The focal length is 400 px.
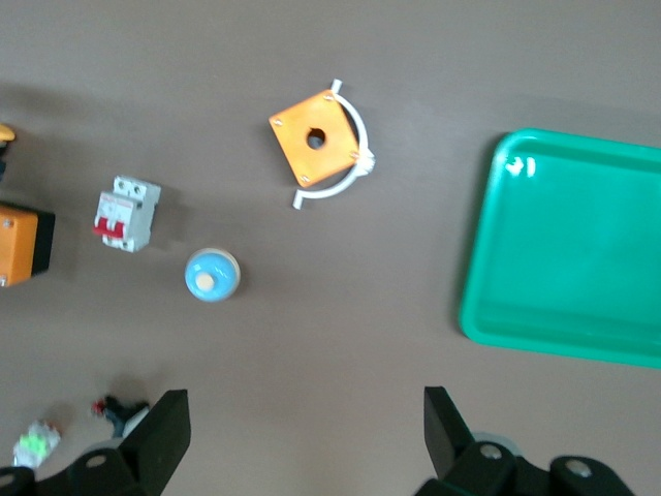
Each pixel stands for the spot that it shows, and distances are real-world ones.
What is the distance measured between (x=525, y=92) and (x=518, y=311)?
26.9 cm

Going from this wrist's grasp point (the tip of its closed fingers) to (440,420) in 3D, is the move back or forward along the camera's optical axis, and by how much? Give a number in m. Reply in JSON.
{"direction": "back", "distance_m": 0.039}

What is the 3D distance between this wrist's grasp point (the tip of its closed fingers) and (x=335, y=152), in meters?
0.297

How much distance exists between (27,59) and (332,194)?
1.245ft

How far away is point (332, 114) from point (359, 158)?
0.070 m

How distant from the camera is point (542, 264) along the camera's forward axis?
0.503 metres

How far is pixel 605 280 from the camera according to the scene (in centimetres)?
50.8

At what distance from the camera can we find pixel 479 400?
54.0 centimetres

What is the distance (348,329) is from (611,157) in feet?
1.228

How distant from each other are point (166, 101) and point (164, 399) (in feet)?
1.364

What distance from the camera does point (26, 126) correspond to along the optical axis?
1.529 feet

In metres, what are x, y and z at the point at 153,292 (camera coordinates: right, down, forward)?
(-0.229, 0.055, 0.507)

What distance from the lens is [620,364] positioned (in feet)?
1.745

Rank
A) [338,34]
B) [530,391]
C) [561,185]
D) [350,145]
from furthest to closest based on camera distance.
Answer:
1. [530,391]
2. [561,185]
3. [338,34]
4. [350,145]

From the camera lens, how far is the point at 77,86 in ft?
1.502

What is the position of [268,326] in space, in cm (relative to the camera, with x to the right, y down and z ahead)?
(-8.4, 9.9, 51.7)

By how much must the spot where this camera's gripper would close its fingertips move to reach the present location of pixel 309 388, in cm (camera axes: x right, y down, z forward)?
(-2.1, 12.5, 37.1)

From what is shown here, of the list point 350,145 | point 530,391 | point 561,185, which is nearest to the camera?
point 350,145

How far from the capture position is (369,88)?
0.462 metres

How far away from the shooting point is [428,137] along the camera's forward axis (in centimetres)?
47.3

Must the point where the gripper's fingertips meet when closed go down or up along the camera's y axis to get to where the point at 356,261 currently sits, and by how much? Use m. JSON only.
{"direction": "up", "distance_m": 0.044}

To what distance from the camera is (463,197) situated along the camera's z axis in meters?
0.487

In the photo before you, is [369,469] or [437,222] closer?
[437,222]

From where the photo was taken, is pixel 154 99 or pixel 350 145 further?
pixel 154 99

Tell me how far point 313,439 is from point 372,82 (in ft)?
1.543

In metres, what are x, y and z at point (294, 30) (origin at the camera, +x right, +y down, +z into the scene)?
(-0.043, -0.248, 0.449)
